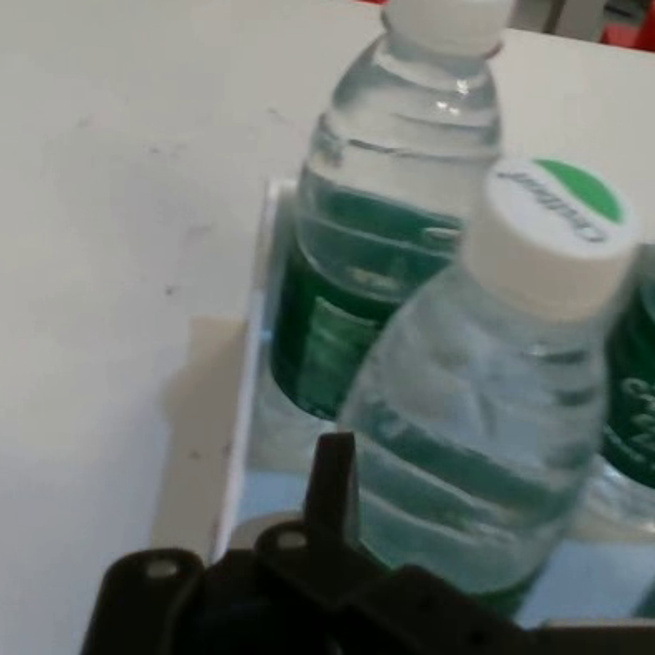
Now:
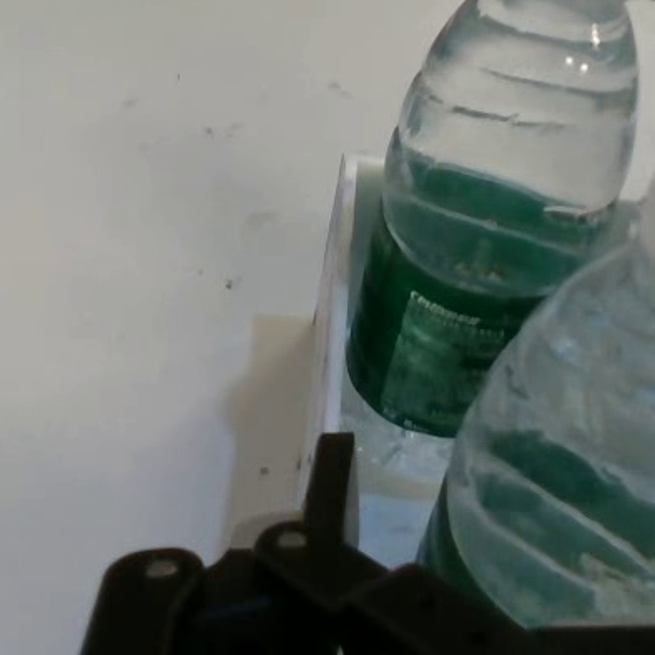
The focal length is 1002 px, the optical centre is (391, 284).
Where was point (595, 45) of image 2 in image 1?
[464, 94]
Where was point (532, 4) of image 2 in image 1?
[413, 59]
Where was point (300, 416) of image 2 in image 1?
[230, 408]
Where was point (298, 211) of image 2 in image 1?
[234, 226]
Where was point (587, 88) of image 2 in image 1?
[458, 126]
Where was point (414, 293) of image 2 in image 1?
[320, 299]
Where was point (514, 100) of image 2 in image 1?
[397, 139]
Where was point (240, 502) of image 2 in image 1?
[171, 481]
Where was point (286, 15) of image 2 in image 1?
[230, 45]
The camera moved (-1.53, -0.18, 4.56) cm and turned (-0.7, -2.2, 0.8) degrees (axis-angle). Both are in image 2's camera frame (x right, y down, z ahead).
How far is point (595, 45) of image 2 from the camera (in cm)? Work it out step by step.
In image 1: (464, 94)
Lens distortion: small
With the camera's turn undone = (464, 94) rotated by (0.7, 2.2, -0.8) degrees = (500, 79)
Disparity in x = 500 - 595 = -95 px
Pixels from centre = 500 - 391 = 109 px
Depth = (focal length × move right - pixels from centre × move ahead) / disparity = (1002 × (-1.53) - 109 × 4.56) / (-95) = (-1533.06 - 497.04) / (-95) = -2030.1 / (-95) = 21.4 cm
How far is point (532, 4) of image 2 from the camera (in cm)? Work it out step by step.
In image 1: (413, 59)
Lens distortion: small
With the camera's turn undone = (413, 59) rotated by (0.7, 2.2, -0.8) degrees = (448, 45)
Disparity in x = 448 - 532 = -84 px
Pixels from centre = 448 - 391 = 57 px
Depth = (focal length × move right - pixels from centre × move ahead) / disparity = (1002 × (-1.53) - 57 × 4.56) / (-84) = (-1533.06 - 259.92) / (-84) = -1792.98 / (-84) = 21.3 cm
